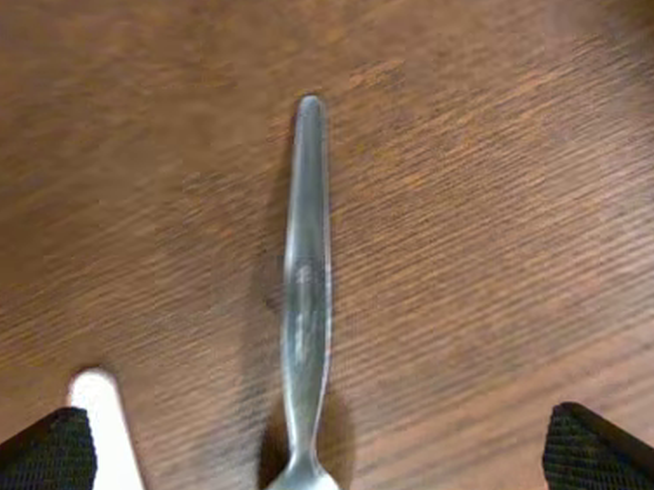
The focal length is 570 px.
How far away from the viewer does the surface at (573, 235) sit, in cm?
13.8cm
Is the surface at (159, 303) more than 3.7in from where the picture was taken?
yep
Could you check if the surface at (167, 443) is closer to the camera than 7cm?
nope
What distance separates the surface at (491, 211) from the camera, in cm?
13.8cm
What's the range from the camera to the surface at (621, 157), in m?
0.133m
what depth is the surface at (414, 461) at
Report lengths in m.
0.158m
